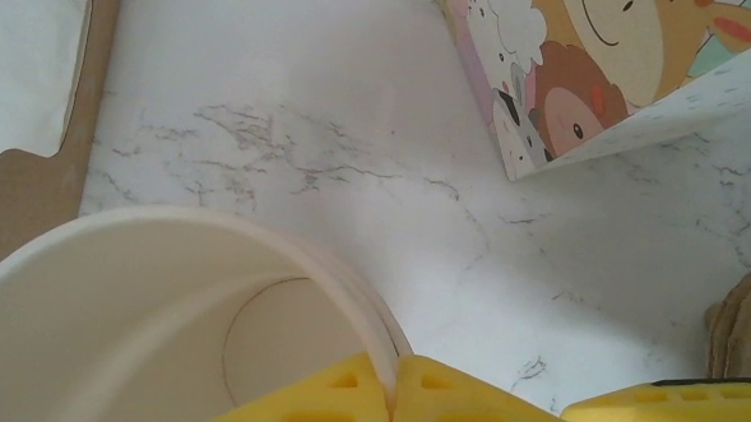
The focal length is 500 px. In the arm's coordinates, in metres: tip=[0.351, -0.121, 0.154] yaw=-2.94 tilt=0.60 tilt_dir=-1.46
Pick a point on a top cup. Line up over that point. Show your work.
Top cup: at (135, 332)
Going straight down, the gripper lands at: (375, 312)
Offset right in the picture: about -0.065 m
Offset up in the picture: about 0.004 m
Picture right, in the arm's axes = (cos(yaw), sin(yaw)) = (cos(-2.94), sin(-2.94)) = (-0.980, -0.200)
Picture up, in the arm's axes = (-sin(yaw), cos(yaw)) = (0.200, -0.980)
Move = offset right * picture right + offset up * picture up = -0.065 * (-0.980, -0.200) + 0.004 * (0.200, -0.980) = (0.065, 0.009) m
Goal = tip + move = (0.351, -0.121) + (0.065, 0.009) = (0.416, -0.112) m
Distance to move = sqrt(0.065^2 + 0.009^2) = 0.066 m
Lined up already (within 0.02 m)? 0.066 >= 0.02, so no
